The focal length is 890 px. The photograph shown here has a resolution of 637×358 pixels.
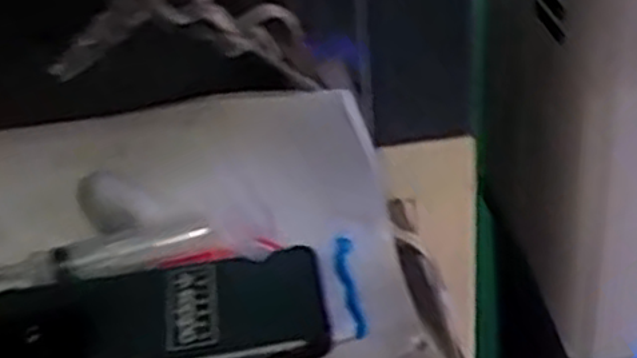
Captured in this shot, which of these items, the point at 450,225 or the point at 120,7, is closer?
the point at 120,7

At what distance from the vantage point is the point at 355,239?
515 millimetres

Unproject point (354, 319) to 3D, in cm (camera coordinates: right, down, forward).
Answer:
(1.8, 7.1, 44.9)

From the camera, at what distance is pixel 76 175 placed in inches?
20.43

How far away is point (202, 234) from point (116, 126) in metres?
0.089

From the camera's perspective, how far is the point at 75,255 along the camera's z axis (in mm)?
485

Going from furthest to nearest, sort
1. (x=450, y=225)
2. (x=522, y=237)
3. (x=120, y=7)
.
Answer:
(x=522, y=237) → (x=450, y=225) → (x=120, y=7)

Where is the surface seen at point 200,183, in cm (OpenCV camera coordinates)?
(-6.6, 0.3, 51.5)

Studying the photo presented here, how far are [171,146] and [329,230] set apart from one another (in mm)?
102

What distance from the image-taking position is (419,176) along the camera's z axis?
1.862 ft

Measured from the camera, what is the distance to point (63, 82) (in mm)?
518

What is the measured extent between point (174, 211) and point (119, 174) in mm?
40

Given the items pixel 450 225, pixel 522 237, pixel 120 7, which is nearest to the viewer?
pixel 120 7

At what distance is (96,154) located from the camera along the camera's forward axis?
0.519 m

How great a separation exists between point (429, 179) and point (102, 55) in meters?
0.212

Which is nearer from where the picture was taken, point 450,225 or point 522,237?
point 450,225

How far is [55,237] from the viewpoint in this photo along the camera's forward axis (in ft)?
1.717

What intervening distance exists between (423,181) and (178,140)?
0.157 metres

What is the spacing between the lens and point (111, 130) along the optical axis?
20.71 inches

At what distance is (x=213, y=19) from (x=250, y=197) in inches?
4.82

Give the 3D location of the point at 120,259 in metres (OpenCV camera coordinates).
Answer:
(-0.103, 0.043, 0.484)

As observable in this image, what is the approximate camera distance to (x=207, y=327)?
436 mm
